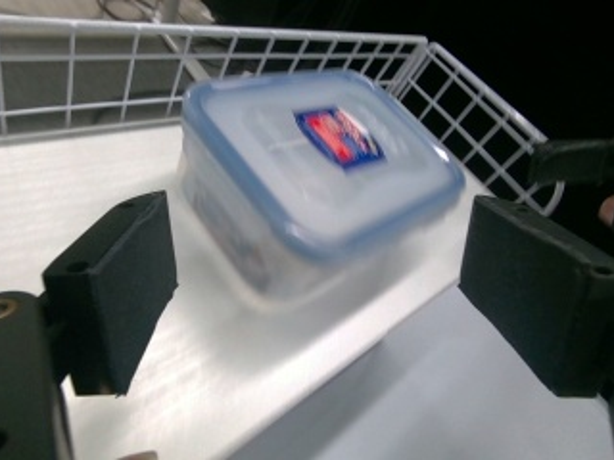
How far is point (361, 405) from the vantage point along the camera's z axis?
13.79 inches

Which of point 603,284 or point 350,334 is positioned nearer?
point 603,284

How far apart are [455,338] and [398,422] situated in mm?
130

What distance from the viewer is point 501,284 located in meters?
0.096

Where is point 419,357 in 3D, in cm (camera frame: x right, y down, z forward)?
(10.9, 12.4, 40.9)

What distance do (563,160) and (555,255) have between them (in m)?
0.203

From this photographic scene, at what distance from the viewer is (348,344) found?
0.207 metres

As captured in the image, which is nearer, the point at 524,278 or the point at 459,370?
the point at 524,278

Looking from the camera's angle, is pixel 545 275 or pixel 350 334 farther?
pixel 350 334

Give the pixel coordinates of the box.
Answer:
(317, 173)

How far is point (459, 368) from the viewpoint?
0.422m

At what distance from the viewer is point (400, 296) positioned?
9.38 inches

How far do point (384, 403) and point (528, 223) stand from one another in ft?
1.019

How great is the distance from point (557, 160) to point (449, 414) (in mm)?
249

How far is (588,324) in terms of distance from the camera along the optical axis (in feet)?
0.252

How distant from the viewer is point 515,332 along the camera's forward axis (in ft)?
0.302

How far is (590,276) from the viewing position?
74 millimetres

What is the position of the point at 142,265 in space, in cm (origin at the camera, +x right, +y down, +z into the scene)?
(-3.5, 0.8, 8.8)
